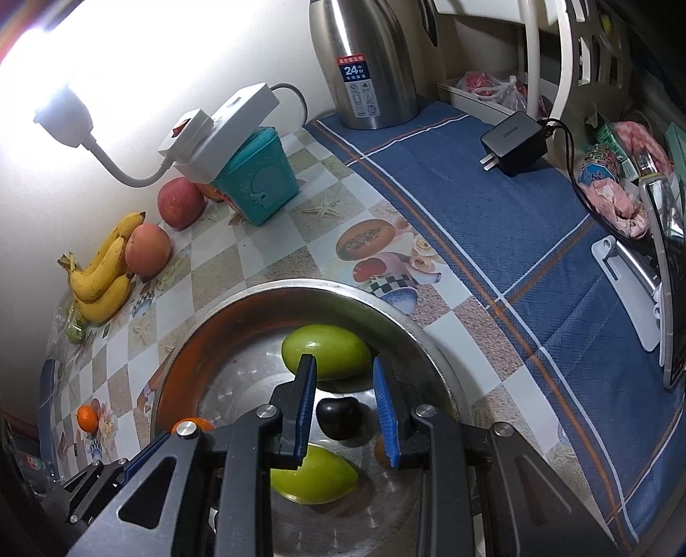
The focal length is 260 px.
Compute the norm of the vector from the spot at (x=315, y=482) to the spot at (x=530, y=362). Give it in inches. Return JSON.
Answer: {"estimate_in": 5.9}
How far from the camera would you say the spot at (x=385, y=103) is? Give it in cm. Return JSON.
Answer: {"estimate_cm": 28.0}
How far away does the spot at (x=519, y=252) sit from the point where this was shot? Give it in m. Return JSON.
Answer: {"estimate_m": 0.174}
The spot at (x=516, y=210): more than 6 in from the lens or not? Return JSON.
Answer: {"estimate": true}
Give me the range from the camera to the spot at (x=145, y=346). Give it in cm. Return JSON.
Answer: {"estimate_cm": 24.1}
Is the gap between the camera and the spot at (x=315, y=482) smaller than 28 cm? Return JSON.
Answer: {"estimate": true}
